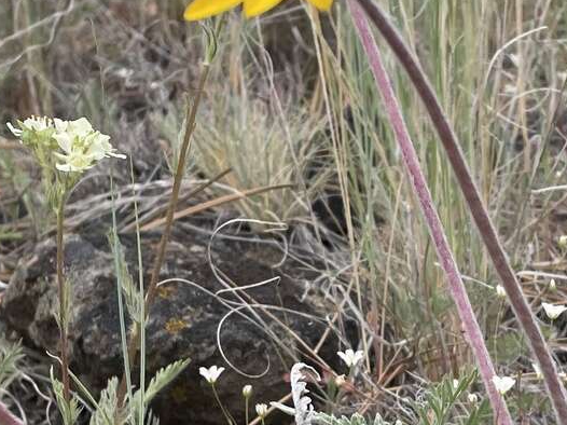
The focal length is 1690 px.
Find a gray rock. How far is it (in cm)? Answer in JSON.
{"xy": [181, 317], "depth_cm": 60.3}
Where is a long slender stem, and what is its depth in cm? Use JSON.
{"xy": [493, 254], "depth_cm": 36.1}
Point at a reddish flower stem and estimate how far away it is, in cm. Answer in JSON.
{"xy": [446, 260], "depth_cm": 41.4}
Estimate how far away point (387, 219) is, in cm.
64.0
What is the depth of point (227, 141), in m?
0.70
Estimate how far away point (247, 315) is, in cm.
60.8
